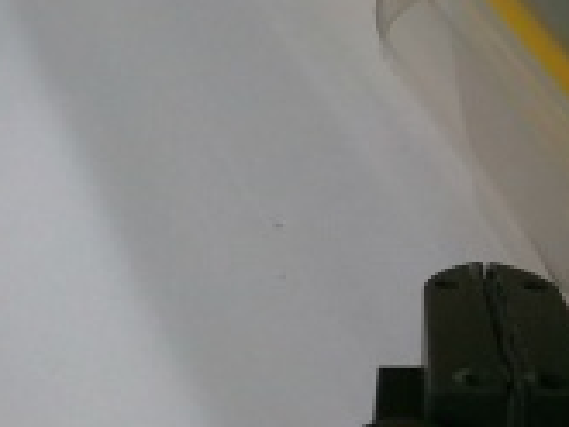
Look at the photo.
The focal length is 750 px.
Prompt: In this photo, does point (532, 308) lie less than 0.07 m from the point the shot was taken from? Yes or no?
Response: No.

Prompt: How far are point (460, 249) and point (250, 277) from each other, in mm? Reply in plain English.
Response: Between point (460, 249) and point (250, 277), the distance is 59 mm.

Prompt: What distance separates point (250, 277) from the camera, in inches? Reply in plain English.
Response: The camera is separated from point (250, 277) by 8.3 in.

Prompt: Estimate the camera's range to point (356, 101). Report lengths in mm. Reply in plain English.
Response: Looking through the camera, point (356, 101) is about 227 mm away.

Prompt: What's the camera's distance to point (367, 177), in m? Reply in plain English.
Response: Looking through the camera, point (367, 177) is about 0.215 m away.

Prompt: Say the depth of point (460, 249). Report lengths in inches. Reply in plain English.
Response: Point (460, 249) has a depth from the camera of 7.7 in.

